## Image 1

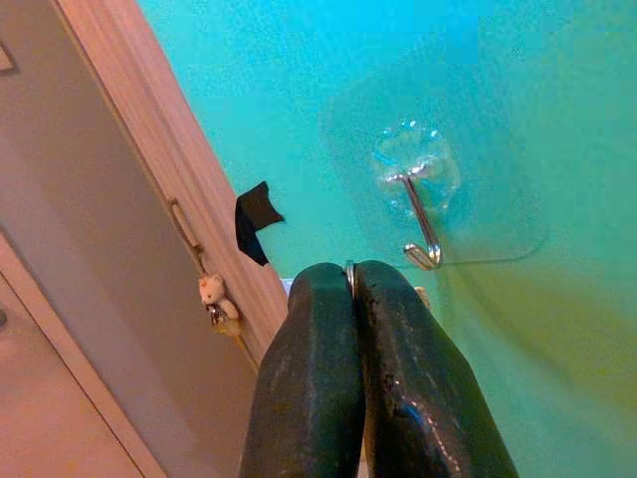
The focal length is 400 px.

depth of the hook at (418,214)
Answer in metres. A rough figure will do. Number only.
0.11
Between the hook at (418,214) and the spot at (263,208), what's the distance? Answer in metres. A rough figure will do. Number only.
0.09
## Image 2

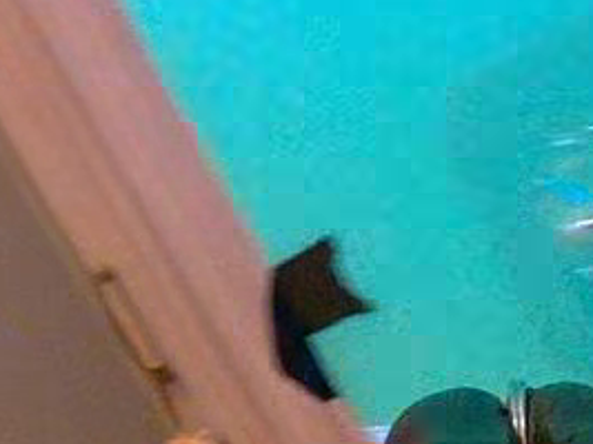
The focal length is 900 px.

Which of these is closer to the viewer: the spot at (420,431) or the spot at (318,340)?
spot at (420,431)
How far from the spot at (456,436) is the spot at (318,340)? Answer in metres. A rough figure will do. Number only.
0.13
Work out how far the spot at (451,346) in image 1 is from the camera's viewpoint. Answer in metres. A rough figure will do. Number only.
0.07
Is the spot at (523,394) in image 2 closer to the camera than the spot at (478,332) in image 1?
Yep.
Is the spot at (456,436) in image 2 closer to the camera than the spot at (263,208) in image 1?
Yep.
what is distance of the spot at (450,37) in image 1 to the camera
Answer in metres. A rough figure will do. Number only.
0.09
